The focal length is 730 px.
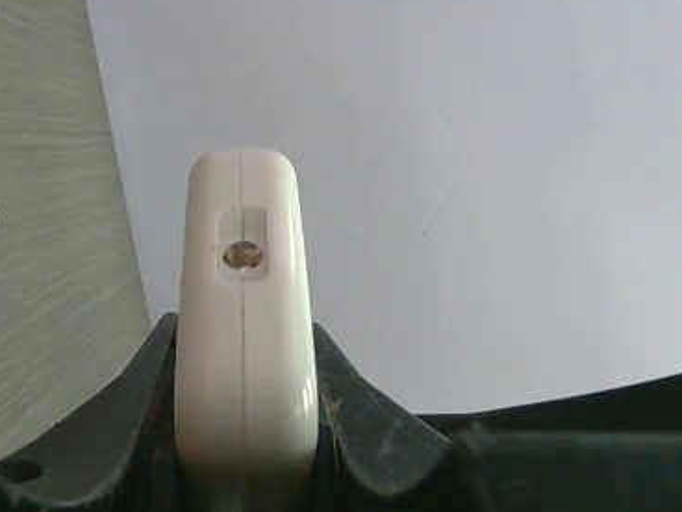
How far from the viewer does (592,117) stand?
0.800 m

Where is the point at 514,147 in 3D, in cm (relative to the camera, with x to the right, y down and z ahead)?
(18.3, -11.6, 79.8)

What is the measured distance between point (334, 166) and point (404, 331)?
0.646 ft

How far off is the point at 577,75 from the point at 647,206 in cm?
16.1

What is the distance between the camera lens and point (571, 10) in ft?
2.576

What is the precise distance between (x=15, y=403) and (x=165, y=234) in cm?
38.3

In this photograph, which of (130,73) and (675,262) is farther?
(675,262)

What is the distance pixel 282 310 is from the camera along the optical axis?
0.296 feet

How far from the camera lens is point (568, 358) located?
0.829 meters

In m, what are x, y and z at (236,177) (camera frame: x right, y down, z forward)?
(-0.015, -0.011, 0.104)

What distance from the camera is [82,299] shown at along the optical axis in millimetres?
555

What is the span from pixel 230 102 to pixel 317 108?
93 mm

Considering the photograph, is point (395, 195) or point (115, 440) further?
point (395, 195)

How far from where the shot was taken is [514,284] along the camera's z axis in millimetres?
816

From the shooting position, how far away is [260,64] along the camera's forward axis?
766 mm

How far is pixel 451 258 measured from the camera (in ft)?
2.651

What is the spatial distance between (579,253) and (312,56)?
35.7cm

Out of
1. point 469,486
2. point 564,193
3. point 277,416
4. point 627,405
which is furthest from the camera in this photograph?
point 564,193

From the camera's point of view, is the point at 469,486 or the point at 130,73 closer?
the point at 469,486

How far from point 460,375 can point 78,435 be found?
2.502ft

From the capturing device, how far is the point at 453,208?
0.802m

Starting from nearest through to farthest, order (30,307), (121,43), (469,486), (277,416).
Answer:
(469,486) < (277,416) < (30,307) < (121,43)

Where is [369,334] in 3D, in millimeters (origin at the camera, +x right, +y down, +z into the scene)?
(30, 86, 812)
